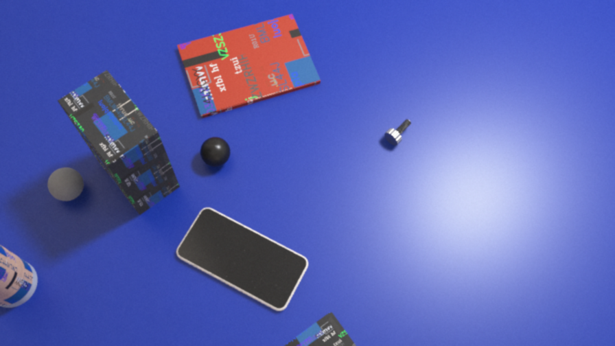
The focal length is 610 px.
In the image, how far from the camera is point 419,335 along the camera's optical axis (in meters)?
0.748

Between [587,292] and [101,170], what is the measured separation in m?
0.654

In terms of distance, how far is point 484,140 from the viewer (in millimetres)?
856

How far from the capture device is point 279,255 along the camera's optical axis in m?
0.770

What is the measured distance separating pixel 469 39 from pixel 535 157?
0.208m

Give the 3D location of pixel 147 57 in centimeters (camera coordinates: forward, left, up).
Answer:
(88.1, 23.3, 16.8)

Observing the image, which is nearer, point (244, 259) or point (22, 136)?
point (244, 259)

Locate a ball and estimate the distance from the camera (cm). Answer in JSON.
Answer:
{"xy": [65, 184], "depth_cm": 75.8}

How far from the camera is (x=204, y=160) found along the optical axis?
80.0cm

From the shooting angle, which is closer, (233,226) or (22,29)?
(233,226)

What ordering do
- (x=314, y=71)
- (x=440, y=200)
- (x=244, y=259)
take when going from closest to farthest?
(x=244, y=259)
(x=440, y=200)
(x=314, y=71)

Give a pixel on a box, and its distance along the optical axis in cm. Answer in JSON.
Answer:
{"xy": [121, 141], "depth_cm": 64.8}

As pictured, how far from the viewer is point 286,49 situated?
2.911ft

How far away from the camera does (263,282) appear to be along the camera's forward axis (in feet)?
2.480

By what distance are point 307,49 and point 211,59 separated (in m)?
0.139

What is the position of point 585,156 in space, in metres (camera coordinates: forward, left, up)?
(0.854, -0.391, 0.023)

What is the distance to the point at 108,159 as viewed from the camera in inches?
25.18

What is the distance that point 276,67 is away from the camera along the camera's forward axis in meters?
0.874

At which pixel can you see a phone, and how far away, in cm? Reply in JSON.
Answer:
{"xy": [243, 259], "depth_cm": 76.6}

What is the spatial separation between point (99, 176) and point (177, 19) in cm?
26.8
